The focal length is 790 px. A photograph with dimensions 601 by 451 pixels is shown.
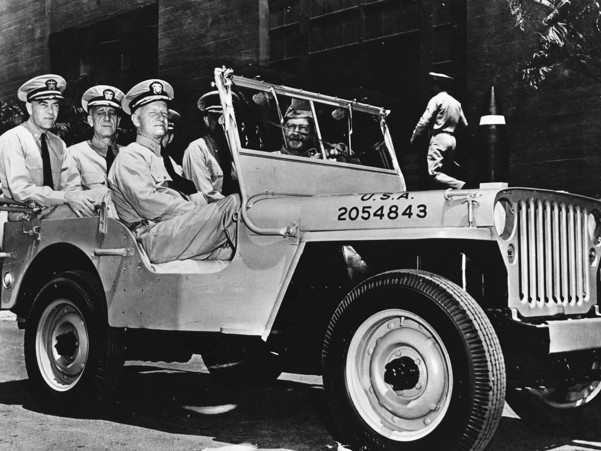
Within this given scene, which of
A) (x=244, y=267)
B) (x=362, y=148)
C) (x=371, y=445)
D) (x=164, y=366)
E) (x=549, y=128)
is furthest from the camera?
(x=549, y=128)

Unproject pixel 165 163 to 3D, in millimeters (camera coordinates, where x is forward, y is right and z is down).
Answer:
(5798, -993, -455)

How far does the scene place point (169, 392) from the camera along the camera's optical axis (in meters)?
6.33

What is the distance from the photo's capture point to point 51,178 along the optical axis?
240 inches

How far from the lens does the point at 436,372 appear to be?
3742mm

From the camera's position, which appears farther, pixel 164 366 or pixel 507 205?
pixel 164 366

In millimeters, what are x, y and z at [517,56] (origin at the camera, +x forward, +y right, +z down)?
(10399, 2870, -2232)

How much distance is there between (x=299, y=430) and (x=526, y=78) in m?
6.91

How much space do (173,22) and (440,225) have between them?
917 cm

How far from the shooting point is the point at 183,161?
658 centimetres

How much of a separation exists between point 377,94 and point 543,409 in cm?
276

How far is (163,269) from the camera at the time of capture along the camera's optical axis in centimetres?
502

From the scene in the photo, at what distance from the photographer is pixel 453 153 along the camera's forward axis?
1037cm

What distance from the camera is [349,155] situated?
223 inches

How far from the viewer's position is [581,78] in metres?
9.74

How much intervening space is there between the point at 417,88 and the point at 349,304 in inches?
321

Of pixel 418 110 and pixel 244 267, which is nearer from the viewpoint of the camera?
pixel 244 267

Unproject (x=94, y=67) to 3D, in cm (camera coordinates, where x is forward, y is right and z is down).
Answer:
(1069, -280, -215)

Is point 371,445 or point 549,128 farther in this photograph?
point 549,128

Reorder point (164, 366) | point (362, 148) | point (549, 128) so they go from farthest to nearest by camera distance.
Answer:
point (549, 128), point (164, 366), point (362, 148)

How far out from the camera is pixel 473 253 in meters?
4.04

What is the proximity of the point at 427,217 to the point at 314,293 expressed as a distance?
3.04ft

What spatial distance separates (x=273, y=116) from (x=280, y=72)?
1.14ft
